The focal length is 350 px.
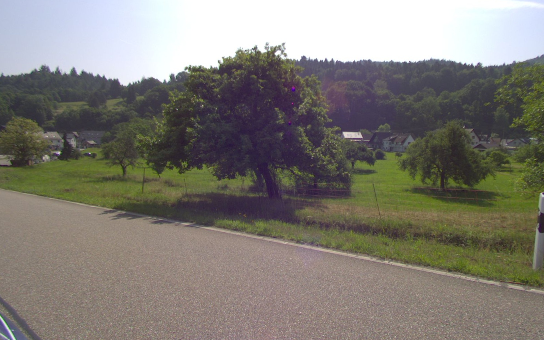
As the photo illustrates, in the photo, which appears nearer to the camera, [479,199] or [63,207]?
[63,207]

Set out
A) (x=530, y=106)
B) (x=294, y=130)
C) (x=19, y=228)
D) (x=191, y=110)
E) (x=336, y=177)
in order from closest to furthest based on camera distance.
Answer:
(x=19, y=228) → (x=294, y=130) → (x=191, y=110) → (x=336, y=177) → (x=530, y=106)

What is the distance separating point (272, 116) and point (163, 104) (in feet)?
12.8

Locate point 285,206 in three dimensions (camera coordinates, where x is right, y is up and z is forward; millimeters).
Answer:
(399, -1022, 10145)

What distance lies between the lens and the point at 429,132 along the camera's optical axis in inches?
1948

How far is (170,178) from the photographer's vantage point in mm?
64578

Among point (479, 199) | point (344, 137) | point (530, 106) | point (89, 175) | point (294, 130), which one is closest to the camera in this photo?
point (294, 130)

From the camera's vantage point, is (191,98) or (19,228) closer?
(19,228)

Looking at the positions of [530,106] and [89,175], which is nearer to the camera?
[530,106]

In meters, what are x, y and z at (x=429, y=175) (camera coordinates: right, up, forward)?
(22.47, -0.70, 48.64)

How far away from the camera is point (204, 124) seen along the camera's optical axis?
451 inches

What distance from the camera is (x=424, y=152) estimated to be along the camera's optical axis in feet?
156

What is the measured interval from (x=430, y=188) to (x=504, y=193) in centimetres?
938

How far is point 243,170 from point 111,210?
4.14 meters

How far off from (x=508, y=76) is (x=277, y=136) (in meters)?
17.1

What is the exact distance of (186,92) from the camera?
14204 millimetres

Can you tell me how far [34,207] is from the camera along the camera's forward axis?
1190cm

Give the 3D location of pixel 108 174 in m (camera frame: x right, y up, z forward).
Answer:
(-33.01, -0.87, 71.02)

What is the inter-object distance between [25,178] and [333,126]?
215ft

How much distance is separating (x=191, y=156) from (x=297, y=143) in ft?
11.0

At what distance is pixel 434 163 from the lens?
4695cm

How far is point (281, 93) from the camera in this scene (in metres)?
11.8

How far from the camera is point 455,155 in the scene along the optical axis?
4607cm
